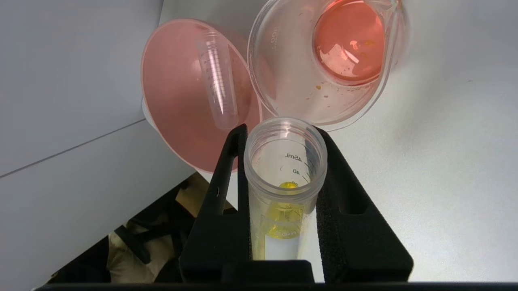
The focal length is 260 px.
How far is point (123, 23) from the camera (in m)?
0.291
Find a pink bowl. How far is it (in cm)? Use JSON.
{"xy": [173, 86], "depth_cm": 29.9}
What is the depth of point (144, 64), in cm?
26.5
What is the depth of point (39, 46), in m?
0.237
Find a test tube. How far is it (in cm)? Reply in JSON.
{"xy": [213, 43], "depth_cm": 24.6}
